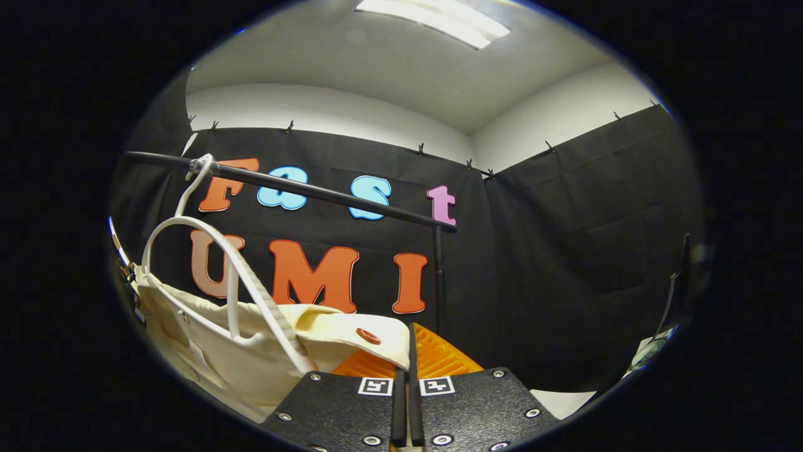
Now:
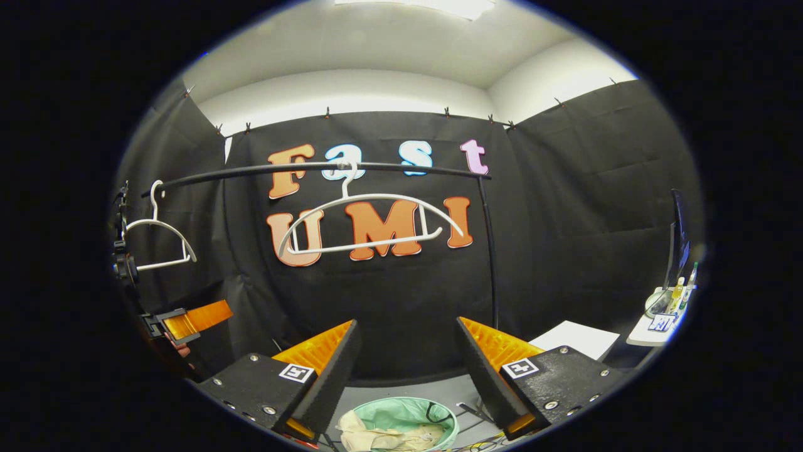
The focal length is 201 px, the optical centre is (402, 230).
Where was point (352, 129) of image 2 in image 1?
[307, 150]
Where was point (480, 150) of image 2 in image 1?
[450, 200]
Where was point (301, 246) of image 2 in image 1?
[214, 276]
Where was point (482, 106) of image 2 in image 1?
[462, 152]
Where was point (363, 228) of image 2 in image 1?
[286, 273]
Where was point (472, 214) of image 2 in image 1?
[427, 276]
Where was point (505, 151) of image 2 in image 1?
[479, 204]
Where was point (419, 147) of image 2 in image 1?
[377, 185]
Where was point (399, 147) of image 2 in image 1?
[353, 181]
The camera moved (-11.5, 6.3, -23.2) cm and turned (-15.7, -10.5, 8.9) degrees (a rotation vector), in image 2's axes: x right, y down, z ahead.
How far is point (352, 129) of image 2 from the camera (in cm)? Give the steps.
Same point in image 1: (307, 150)
Lens distortion: too large to triangulate
Depth by eye ~ 104.1 cm
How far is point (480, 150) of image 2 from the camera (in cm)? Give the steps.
Same point in image 1: (450, 200)
Lens distortion: too large to triangulate
Depth by eye ~ 120.2 cm
